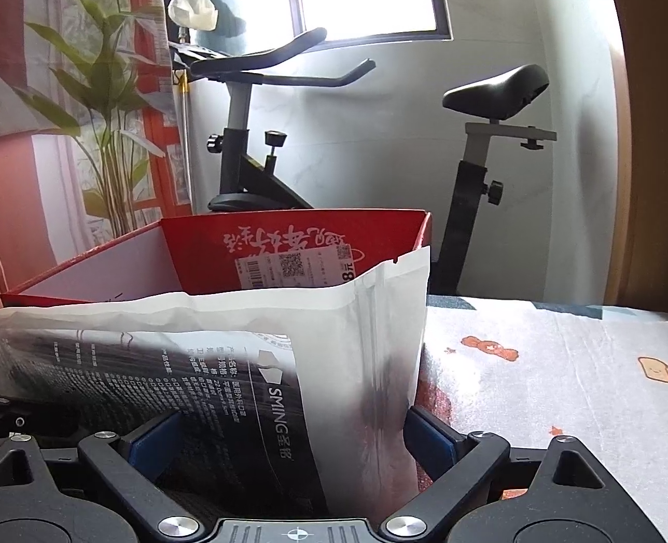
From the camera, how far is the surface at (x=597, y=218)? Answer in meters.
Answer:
0.577 m or so.
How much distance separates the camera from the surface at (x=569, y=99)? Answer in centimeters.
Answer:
Close to 69.7 cm.
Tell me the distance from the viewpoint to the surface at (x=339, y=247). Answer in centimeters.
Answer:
It's about 36.1 cm away.
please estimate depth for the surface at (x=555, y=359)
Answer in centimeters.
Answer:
Estimated at 31.5 cm.
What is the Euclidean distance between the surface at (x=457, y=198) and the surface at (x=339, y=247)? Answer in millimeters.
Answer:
528 mm
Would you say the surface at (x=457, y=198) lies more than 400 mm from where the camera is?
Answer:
Yes.
